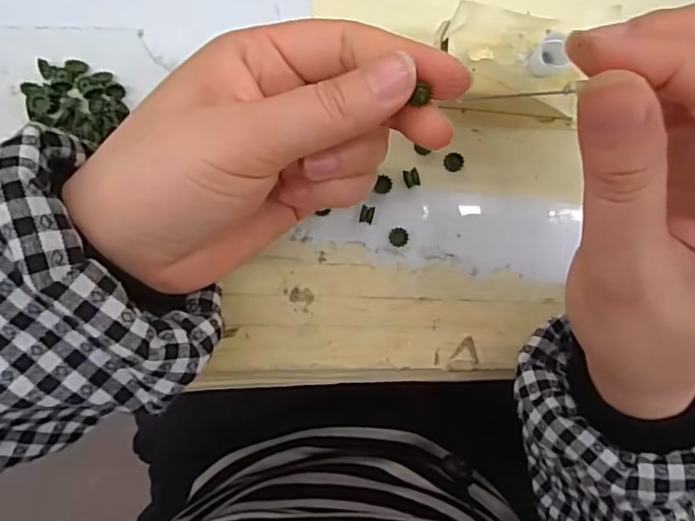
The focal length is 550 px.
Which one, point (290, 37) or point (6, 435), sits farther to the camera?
point (6, 435)

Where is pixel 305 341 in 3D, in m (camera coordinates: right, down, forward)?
(-0.019, 0.037, 0.259)

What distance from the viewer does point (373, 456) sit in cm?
35.5

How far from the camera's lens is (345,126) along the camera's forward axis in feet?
0.553

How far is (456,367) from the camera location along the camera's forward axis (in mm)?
261

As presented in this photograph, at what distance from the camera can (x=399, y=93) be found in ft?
0.546

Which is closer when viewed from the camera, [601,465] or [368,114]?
[368,114]

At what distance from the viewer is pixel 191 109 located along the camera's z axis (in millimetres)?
169

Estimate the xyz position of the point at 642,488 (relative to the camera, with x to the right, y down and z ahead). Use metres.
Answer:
(0.105, 0.081, 0.191)

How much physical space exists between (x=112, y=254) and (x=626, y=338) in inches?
6.08

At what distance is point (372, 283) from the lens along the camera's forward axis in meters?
0.257

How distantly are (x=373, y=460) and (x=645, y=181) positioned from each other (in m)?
0.268

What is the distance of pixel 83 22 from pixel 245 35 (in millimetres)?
104

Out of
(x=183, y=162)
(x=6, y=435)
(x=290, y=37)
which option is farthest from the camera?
(x=6, y=435)

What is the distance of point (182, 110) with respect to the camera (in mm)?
169

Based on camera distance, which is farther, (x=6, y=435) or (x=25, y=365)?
(x=6, y=435)

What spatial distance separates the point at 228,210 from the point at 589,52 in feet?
0.363

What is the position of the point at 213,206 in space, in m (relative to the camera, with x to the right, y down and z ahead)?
(-0.039, -0.017, 0.168)

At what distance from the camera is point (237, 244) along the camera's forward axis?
7.87 inches

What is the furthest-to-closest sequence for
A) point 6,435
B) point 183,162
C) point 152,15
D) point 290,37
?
1. point 152,15
2. point 6,435
3. point 290,37
4. point 183,162

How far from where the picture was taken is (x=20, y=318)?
7.14 inches

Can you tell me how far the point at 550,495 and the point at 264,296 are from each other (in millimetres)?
182

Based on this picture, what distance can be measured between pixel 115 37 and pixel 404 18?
127 mm
